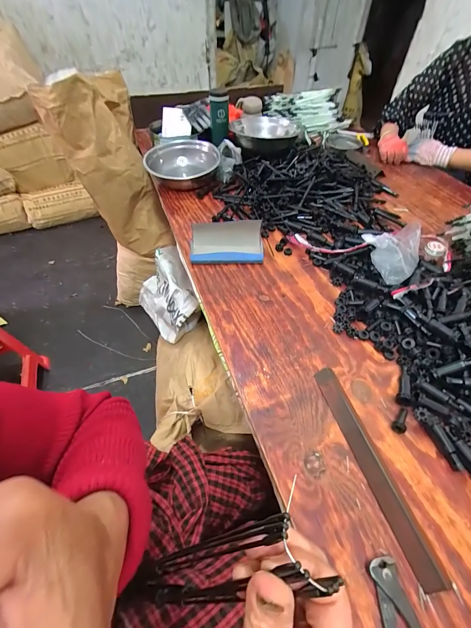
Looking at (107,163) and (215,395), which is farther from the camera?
(107,163)

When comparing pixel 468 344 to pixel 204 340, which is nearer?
pixel 468 344

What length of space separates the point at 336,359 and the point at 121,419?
1.168 ft

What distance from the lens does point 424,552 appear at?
0.319 metres

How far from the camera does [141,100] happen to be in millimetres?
1217

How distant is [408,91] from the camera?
3.328ft

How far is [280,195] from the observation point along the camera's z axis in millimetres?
775

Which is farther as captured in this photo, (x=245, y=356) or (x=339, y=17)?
(x=339, y=17)

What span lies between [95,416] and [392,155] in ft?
3.712

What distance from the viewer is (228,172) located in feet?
2.942

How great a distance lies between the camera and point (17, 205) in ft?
6.928

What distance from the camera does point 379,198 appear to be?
82.0 centimetres

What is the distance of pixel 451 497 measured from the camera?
14.28 inches

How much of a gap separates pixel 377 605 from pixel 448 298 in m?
0.492

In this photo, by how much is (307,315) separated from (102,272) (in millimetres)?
1668

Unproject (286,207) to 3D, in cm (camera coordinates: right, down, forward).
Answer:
(13.5, -28.1, 76.3)

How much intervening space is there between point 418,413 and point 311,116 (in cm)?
118.2

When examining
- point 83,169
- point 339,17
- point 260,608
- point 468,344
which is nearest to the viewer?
point 260,608

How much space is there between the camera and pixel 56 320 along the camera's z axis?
5.162 ft

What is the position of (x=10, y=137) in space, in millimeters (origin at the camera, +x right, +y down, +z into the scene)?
(-1489, -1167, 1908)

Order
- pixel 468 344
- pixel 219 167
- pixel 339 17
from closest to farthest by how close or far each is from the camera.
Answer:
1. pixel 468 344
2. pixel 219 167
3. pixel 339 17

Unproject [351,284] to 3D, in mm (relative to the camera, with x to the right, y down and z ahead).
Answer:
(233, -59, 580)

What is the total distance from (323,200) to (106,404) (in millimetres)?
736
